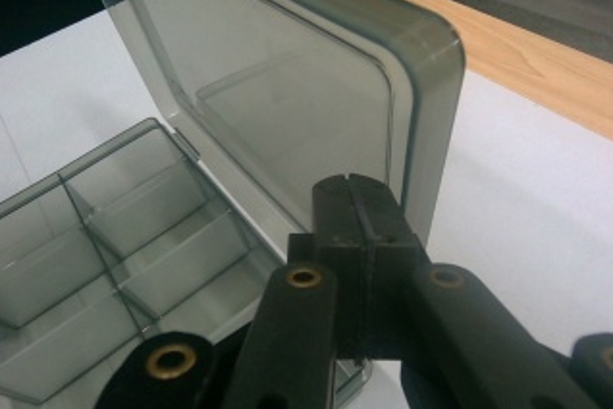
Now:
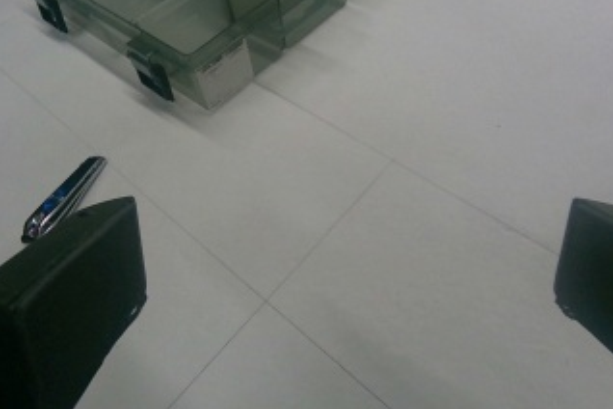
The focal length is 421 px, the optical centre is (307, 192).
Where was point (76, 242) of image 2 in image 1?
on the gripper
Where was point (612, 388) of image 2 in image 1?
out of view
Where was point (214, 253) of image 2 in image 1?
out of view
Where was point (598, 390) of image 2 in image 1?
out of view
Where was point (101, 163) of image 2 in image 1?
out of view
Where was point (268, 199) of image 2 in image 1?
out of view
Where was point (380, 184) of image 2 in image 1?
out of view
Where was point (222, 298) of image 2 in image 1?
out of view
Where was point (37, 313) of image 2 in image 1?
on the gripper
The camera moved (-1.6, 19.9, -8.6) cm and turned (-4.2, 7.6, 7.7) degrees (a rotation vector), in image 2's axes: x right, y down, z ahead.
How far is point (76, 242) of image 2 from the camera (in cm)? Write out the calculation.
Match in image 1: it moves with the camera, so can't triangulate
Depth by eye: about 7.1 cm
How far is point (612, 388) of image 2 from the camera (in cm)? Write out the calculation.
Match in image 1: out of view, so can't triangulate
Depth by eye: about 15.1 cm
